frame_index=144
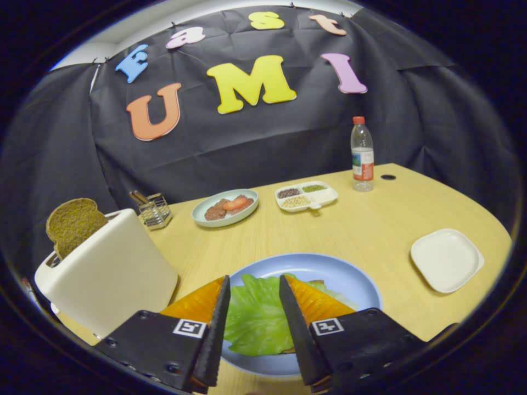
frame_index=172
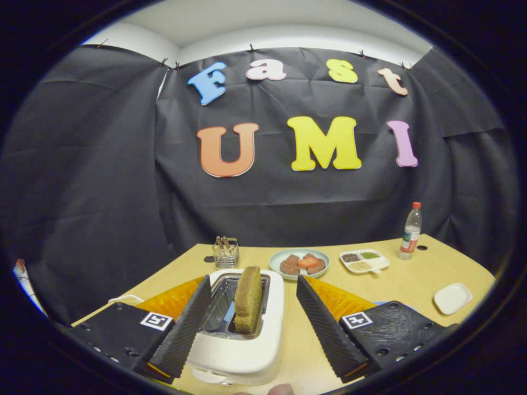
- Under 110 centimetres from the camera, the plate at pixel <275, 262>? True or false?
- True.
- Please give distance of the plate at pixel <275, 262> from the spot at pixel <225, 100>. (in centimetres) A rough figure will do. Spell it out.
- Ninety-five centimetres.
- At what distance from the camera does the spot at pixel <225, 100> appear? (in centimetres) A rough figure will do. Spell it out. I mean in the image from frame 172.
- Eighty-three centimetres.
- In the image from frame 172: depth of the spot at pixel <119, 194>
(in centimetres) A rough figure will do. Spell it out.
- Fifty-eight centimetres.
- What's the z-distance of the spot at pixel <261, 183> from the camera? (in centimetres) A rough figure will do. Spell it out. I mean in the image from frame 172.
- Eighty-five centimetres.
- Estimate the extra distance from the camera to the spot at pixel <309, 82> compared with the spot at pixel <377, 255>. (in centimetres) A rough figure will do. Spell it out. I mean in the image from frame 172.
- Twenty-four centimetres.
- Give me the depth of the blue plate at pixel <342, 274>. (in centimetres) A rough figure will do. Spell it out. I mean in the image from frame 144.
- Twenty centimetres.
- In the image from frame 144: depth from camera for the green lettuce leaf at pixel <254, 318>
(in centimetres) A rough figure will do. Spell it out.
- Fifteen centimetres.
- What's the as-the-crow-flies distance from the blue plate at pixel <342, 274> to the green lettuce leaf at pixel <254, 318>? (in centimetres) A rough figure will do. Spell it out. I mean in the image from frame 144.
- Thirteen centimetres.
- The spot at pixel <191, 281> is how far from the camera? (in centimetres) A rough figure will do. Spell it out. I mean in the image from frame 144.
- Twenty-five centimetres.
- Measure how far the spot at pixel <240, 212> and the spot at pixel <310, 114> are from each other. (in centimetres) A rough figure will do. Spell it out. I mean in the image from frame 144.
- Sixty centimetres.
